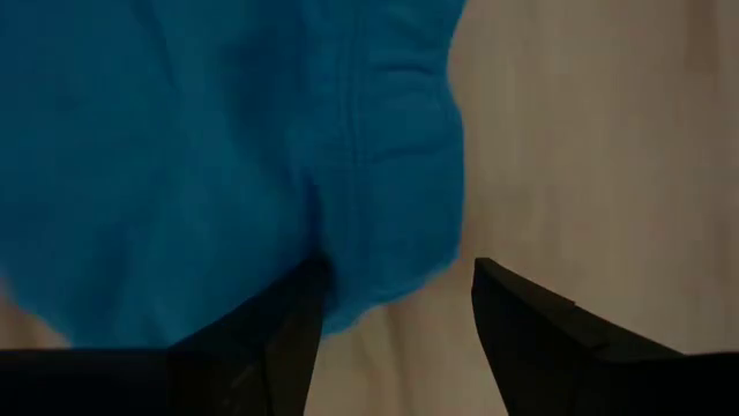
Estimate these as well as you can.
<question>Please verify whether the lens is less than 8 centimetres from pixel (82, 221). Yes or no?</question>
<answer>No</answer>
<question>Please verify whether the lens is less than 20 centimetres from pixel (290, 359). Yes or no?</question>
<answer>Yes</answer>
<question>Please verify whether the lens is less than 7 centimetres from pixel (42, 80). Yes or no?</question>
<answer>No</answer>
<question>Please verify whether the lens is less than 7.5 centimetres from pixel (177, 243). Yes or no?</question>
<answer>No</answer>
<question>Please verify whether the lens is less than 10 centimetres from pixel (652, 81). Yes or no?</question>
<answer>No</answer>
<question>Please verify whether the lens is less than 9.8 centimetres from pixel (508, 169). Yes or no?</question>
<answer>No</answer>
